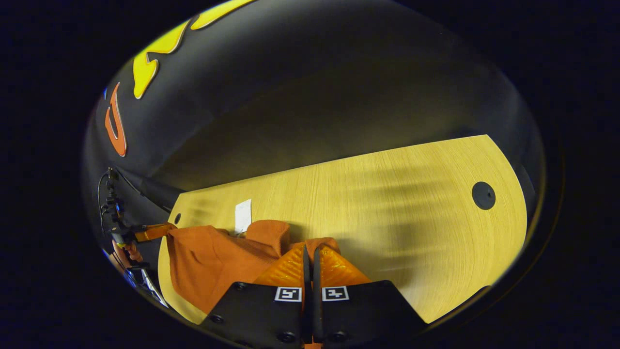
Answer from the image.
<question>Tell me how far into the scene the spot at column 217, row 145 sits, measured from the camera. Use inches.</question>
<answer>9.8 in.</answer>
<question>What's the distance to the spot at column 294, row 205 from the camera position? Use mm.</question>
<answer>262 mm.</answer>
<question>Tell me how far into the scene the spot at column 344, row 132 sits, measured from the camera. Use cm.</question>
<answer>22.9 cm.</answer>
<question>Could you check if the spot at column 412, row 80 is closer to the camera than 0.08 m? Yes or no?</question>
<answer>No.</answer>
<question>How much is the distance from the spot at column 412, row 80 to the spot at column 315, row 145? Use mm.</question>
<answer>198 mm.</answer>
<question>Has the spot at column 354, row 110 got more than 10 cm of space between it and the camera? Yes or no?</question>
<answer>Yes.</answer>
